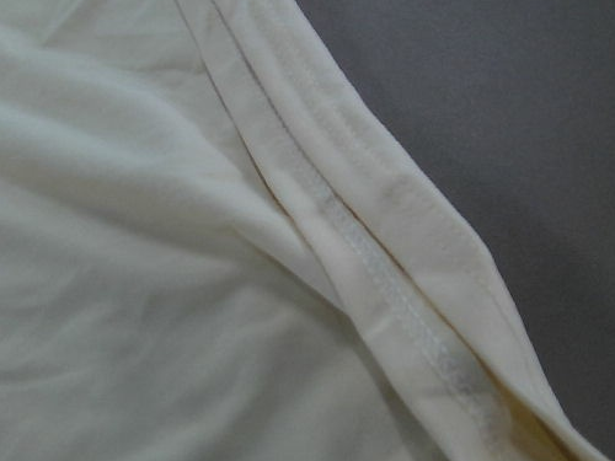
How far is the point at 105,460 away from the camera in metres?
0.19

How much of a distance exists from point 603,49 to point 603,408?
4.90 inches

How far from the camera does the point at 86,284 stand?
0.22 meters

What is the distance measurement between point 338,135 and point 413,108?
0.098 feet

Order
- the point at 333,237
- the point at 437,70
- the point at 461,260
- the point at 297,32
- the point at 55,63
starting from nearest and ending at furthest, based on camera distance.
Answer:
the point at 461,260, the point at 333,237, the point at 437,70, the point at 297,32, the point at 55,63

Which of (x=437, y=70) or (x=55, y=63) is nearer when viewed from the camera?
(x=437, y=70)

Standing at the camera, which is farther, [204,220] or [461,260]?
[204,220]

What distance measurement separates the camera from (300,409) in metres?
0.18

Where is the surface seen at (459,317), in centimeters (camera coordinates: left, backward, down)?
(-4.7, -17.2, 2.7)

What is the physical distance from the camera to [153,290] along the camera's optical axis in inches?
8.21

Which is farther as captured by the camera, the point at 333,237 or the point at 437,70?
the point at 437,70

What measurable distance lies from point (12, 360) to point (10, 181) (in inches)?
2.95

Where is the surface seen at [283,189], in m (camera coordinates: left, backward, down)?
(0.009, -0.214, -0.015)

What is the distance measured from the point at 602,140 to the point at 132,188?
6.59 inches

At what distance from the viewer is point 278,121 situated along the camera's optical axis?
22.9 centimetres

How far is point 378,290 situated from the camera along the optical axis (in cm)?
18.3

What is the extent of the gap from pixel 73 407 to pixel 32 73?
15.9 cm

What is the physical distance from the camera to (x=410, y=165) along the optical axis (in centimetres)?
19.6

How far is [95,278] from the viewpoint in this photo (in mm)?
216

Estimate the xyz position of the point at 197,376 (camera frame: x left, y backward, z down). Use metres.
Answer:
(0.037, -0.194, 0.050)

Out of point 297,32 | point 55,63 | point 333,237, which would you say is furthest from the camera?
point 55,63

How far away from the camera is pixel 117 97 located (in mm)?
244

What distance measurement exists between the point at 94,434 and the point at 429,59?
7.19 inches
